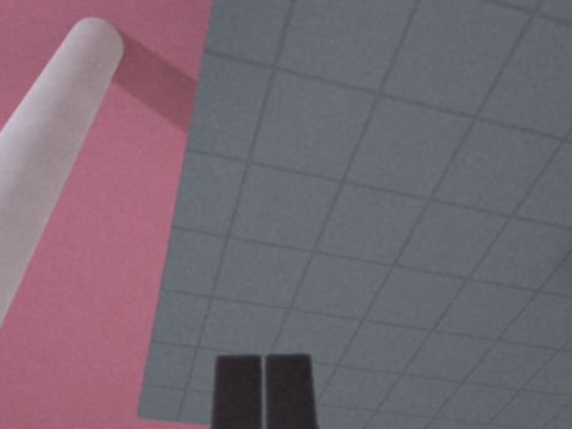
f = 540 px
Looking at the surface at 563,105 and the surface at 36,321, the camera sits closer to the surface at 563,105.
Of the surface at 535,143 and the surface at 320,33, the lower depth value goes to the surface at 320,33.
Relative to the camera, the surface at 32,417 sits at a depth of 167 centimetres.
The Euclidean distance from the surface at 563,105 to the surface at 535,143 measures 2 centimetres.
